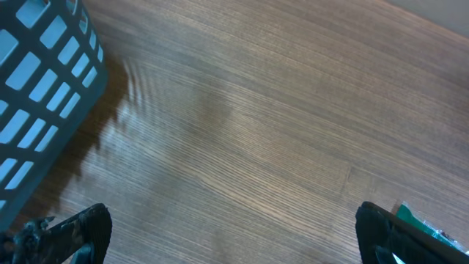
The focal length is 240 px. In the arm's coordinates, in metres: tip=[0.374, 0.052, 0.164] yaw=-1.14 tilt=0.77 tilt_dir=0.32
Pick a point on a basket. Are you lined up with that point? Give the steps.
Basket: at (53, 70)
Spot straight below the gripper: (217, 210)
Error right in the picture ≈ -0.135 m
Error up in the picture ≈ 0.105 m
Picture right, in the arm's axes = (cos(yaw), sin(yaw)) = (cos(-1.14), sin(-1.14)) = (0.418, -0.909)
Picture up, in the arm's axes = (-sin(yaw), cos(yaw)) = (0.909, 0.418)
Move = error right × picture right + error up × picture up = -0.135 × (0.418, -0.909) + 0.105 × (0.909, 0.418) = (0.039, 0.167) m
Goal = tip + move = (0.374, 0.052) + (0.039, 0.167) = (0.413, 0.219) m
Length of the move = √(0.039² + 0.167²) = 0.171 m
Lined up (within 0.02 m)? 0.171 ≥ 0.02, so no
